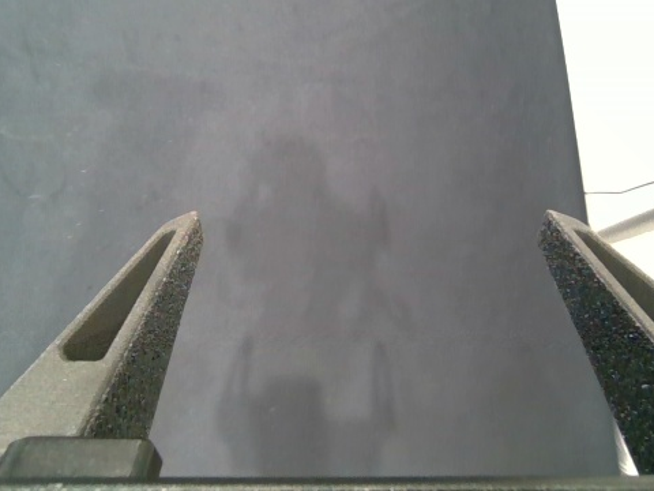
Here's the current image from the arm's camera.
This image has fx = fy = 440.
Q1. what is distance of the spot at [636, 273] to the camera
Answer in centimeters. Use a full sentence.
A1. Relative to the camera, the spot at [636, 273] sits at a depth of 9.7 cm.

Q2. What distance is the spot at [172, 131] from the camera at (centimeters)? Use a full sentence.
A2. The spot at [172, 131] appears at a camera distance of 37.6 cm.

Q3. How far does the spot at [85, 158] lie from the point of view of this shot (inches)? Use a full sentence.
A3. Looking through the camera, the spot at [85, 158] is about 14.2 in away.

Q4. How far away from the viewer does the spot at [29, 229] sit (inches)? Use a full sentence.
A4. The spot at [29, 229] lies at roughly 13.4 in from the camera.

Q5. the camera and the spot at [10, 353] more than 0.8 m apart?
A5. No.

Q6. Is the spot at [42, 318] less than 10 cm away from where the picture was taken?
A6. No.

